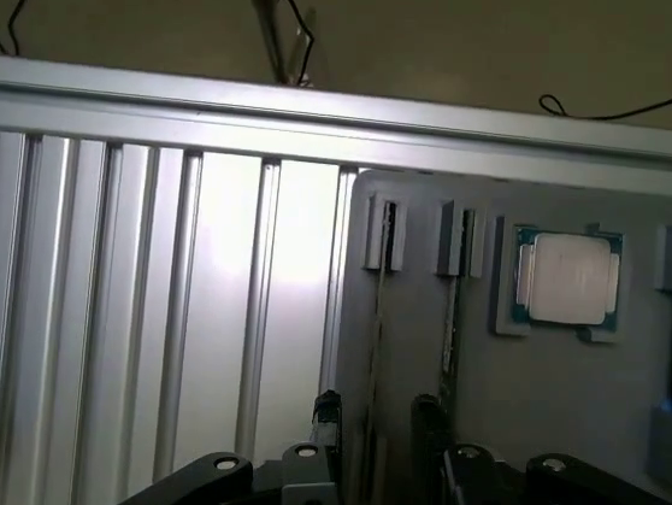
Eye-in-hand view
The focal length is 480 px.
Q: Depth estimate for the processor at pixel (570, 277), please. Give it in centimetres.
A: 22.4
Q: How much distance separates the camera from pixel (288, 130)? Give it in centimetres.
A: 24.5
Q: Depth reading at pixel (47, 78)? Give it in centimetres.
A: 23.6
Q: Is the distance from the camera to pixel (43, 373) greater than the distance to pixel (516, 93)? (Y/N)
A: N
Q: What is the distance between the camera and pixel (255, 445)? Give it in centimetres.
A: 23.2
